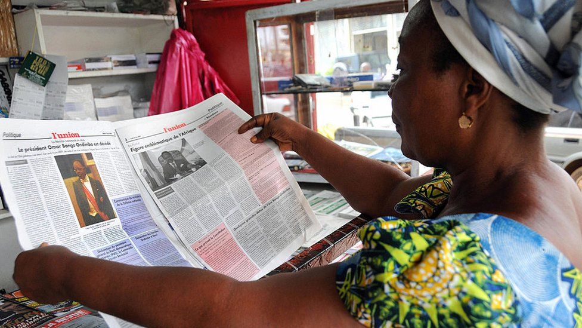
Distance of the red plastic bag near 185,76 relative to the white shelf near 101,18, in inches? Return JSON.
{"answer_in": 18}
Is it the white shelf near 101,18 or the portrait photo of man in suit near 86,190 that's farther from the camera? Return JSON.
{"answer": "white shelf"}
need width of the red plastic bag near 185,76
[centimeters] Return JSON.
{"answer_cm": 37}
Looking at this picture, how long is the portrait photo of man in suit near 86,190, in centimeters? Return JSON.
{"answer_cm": 14}
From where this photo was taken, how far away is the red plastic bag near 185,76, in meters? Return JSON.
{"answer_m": 2.91}
